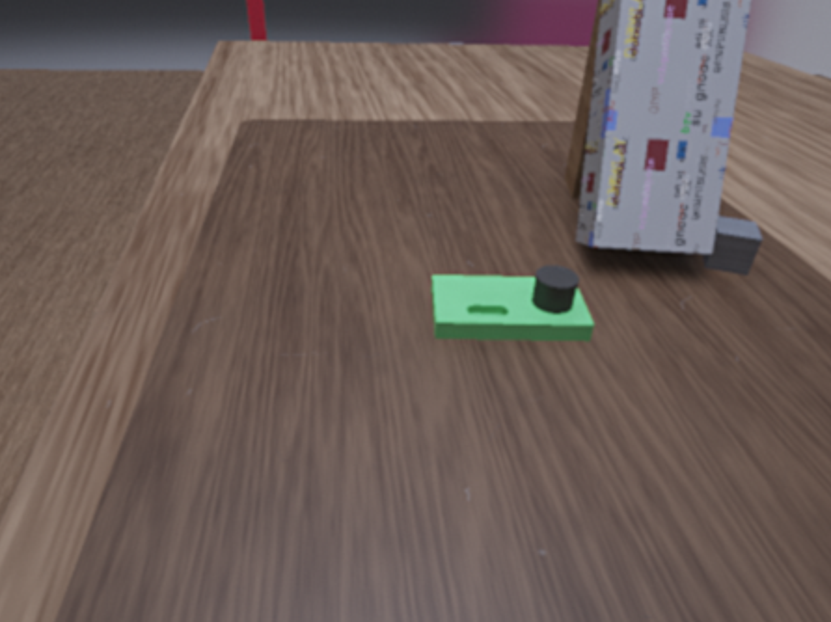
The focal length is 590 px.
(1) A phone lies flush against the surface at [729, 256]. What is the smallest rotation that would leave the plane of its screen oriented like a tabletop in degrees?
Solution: 90
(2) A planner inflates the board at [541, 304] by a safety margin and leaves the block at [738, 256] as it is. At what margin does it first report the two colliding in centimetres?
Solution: 10
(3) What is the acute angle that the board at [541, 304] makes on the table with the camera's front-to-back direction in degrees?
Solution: 88
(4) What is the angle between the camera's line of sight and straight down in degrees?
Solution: 55
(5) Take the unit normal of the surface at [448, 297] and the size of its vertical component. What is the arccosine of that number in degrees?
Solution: 0
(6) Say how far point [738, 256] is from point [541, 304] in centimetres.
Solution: 15
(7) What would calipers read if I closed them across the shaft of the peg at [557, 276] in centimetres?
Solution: 2
